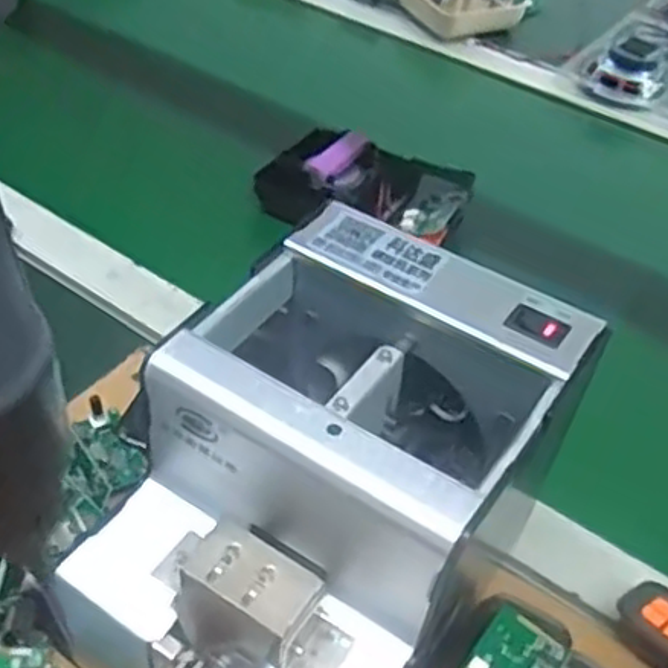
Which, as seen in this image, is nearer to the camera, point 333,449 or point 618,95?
point 333,449

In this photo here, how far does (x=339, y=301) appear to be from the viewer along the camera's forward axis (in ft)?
1.232

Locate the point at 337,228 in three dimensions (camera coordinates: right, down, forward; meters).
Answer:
(0.001, -0.042, 0.361)

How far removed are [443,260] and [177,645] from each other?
0.176m

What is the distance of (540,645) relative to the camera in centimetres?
35.0

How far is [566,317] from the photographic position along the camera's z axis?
1.097 ft

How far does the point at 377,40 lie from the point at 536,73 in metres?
0.186

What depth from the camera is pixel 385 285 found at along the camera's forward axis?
0.341 m

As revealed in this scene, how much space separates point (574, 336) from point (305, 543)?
123 millimetres

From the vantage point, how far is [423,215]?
604 mm

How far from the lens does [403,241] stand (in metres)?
0.358

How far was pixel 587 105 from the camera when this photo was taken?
0.800 metres

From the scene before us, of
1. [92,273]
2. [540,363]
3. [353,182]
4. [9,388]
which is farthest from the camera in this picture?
[353,182]

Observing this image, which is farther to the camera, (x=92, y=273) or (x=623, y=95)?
(x=623, y=95)

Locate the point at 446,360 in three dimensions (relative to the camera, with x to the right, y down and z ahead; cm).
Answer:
(4.3, 1.1, 35.1)

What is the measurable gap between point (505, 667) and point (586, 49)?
0.631 metres

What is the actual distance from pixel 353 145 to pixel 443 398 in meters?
0.318

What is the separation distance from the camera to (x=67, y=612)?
0.352 m

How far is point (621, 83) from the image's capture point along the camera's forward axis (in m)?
0.785

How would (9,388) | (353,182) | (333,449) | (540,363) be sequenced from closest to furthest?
(9,388) → (333,449) → (540,363) → (353,182)

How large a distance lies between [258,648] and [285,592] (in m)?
0.022

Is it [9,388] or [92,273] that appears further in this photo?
[92,273]

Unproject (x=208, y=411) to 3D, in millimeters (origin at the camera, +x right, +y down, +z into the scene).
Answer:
(-42, 26, 295)
